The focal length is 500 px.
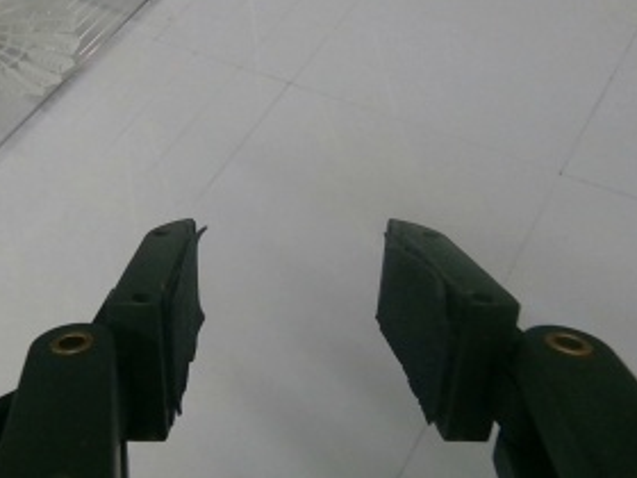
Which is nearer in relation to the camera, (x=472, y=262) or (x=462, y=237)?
(x=472, y=262)

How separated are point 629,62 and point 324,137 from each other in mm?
125

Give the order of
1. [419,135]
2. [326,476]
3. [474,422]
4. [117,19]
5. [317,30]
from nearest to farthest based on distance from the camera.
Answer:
1. [474,422]
2. [326,476]
3. [419,135]
4. [317,30]
5. [117,19]

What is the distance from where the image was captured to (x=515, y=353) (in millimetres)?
77

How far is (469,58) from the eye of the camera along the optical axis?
0.758 ft

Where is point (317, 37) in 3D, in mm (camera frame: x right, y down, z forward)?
(-1, -100, 250)

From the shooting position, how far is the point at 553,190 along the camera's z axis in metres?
0.193

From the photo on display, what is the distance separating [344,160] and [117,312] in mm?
151

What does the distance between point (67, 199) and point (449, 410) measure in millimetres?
199

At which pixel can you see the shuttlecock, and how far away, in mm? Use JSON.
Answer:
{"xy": [3, 33], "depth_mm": 256}

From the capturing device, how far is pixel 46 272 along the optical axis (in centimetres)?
19.9

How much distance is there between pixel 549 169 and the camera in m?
0.198

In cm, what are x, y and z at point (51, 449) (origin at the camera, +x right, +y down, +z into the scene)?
(-2.9, 2.3, 5.0)

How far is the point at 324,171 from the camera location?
0.209 metres

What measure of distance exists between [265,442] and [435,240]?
0.320 feet

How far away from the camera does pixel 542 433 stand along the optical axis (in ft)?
0.210

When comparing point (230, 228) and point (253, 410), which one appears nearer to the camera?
point (253, 410)

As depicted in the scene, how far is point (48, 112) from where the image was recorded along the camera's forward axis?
24.9 centimetres
